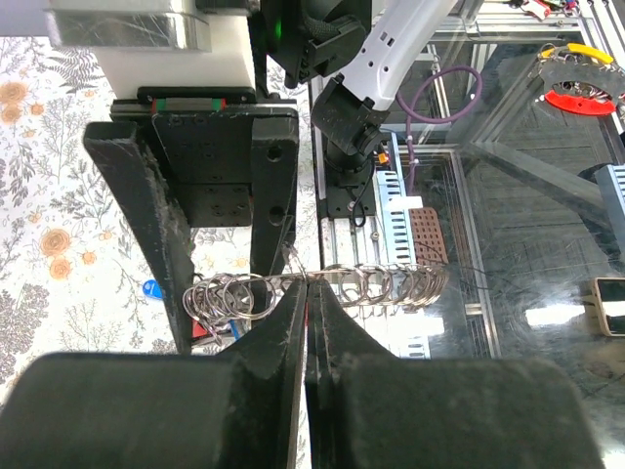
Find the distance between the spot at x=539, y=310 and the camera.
51.8 centimetres
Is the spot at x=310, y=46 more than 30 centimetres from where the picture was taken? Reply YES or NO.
NO
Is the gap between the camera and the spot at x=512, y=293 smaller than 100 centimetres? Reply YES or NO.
YES
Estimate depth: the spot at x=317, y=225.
54.9 centimetres
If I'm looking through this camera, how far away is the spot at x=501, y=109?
63.7 centimetres
